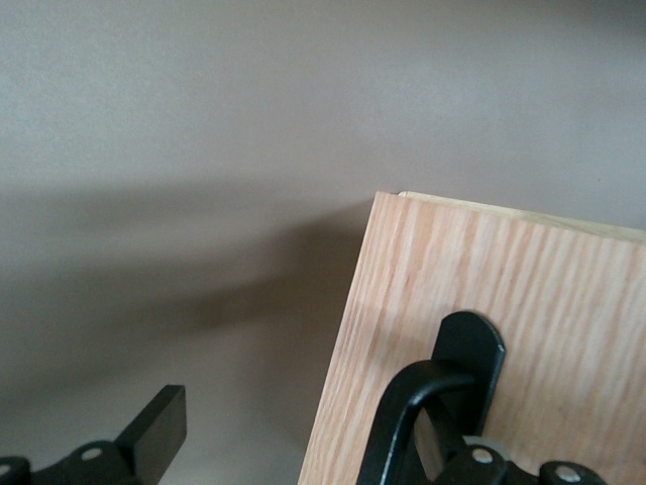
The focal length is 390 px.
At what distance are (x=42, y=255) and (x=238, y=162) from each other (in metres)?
0.170

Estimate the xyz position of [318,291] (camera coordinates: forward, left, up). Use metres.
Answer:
(0.430, 0.008, -0.048)

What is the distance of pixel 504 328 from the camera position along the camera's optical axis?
0.141 metres

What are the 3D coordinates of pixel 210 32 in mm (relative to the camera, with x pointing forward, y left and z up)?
(320, 95, 177)

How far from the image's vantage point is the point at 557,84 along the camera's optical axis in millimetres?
525

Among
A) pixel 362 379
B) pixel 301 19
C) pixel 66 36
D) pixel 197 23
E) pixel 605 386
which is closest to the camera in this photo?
pixel 605 386

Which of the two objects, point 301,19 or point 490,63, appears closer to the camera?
point 301,19

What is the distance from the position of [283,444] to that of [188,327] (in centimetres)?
19.3

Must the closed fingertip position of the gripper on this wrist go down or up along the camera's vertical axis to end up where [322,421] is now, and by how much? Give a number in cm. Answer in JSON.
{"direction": "down", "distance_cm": 4.1}

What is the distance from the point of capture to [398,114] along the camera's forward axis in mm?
425

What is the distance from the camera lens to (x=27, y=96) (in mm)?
270

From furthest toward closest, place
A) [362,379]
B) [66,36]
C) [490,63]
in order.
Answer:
[490,63]
[66,36]
[362,379]

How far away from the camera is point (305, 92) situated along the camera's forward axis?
37.3 cm

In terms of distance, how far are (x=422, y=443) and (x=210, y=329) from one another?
0.284 meters

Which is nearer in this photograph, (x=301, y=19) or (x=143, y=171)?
(x=143, y=171)

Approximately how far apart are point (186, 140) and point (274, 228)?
114 millimetres

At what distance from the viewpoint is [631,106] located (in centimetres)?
63.0

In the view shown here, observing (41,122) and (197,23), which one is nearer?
(41,122)

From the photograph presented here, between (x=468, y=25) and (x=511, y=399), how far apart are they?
436mm

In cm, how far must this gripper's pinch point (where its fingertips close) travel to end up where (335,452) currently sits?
6.2

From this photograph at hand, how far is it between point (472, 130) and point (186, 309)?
38.7 centimetres

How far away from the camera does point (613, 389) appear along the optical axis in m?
0.115

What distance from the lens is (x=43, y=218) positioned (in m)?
0.290

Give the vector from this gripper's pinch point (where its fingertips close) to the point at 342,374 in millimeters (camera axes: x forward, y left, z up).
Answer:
(40, -21, -13)

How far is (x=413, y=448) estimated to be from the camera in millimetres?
149

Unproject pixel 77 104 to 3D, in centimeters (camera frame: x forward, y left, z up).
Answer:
(28.5, 18.2, 10.5)

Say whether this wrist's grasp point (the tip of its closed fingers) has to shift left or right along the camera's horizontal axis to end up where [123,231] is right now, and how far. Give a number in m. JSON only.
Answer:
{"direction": "left", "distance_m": 0.154}
